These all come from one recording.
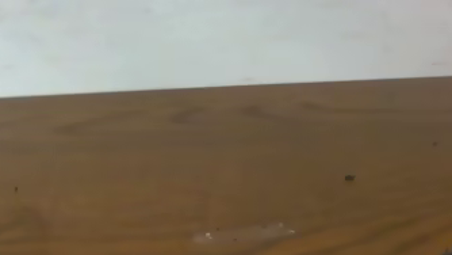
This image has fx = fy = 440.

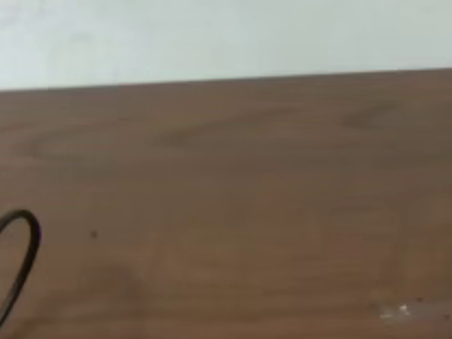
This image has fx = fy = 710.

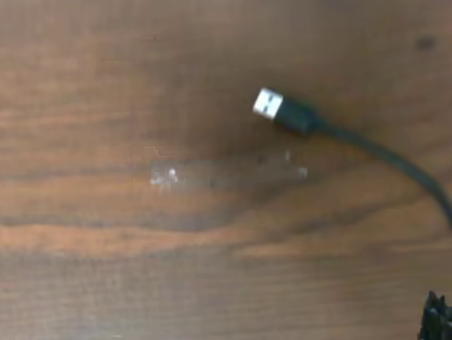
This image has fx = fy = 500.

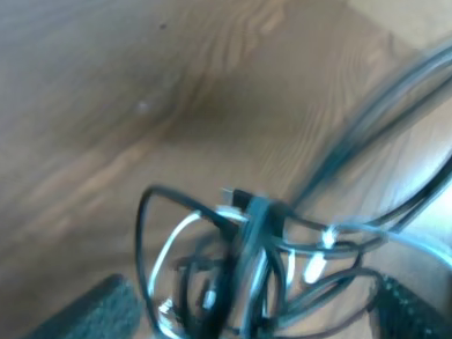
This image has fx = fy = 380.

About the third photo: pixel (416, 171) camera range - 27.2 centimeters
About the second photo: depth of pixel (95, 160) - 53.1 centimeters
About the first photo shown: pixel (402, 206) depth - 39.2 centimeters
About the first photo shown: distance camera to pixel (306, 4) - 58.5 centimeters
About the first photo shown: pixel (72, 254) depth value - 33.2 centimeters
